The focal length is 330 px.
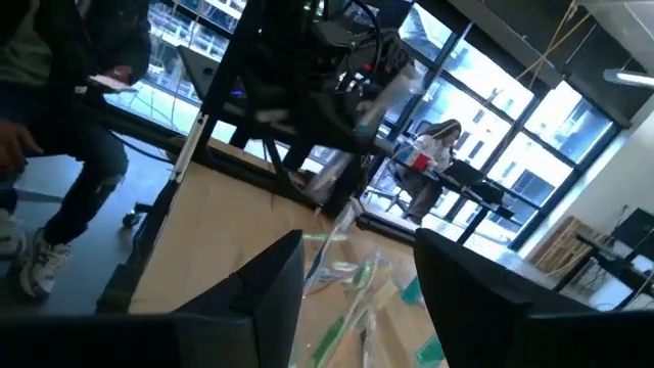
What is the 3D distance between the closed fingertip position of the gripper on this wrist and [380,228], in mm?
811

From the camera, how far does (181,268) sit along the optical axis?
17.11 inches

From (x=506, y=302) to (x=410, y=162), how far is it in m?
2.611

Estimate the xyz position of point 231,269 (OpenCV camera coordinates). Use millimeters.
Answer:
(-150, 126, 482)

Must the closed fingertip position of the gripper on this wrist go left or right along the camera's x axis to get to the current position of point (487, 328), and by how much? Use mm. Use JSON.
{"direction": "right", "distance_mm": 20}

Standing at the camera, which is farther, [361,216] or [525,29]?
[525,29]

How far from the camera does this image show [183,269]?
435 millimetres

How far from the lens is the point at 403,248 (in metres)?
0.907

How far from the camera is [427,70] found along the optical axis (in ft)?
12.778

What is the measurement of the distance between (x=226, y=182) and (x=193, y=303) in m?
0.668

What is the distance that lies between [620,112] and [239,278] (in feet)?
18.742

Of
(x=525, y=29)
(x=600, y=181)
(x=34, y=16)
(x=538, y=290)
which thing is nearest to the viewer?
(x=538, y=290)

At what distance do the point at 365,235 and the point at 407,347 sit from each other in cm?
33.3

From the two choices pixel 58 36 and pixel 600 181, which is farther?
pixel 600 181

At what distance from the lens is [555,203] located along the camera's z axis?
4914 millimetres

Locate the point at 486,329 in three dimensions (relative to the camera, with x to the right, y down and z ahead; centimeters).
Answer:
(3.1, 2.9, 6.6)

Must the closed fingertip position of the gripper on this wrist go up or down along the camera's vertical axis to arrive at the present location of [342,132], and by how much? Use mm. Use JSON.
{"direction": "up", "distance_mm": 70}

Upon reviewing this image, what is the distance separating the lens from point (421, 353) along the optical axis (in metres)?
0.527

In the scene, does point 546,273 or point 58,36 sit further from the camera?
point 546,273

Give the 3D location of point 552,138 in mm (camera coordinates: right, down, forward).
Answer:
(2978, -607, 4453)

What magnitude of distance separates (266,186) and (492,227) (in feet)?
16.249

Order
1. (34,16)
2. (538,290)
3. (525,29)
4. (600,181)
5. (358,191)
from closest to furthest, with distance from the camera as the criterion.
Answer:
(538,290), (34,16), (358,191), (525,29), (600,181)

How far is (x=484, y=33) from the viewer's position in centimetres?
376.8

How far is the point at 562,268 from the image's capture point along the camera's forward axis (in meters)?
4.932

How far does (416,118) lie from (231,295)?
4.235 m

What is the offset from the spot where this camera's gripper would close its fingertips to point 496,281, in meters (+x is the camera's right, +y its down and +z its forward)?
(0.023, 0.002, -0.041)

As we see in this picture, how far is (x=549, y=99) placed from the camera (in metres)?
4.221
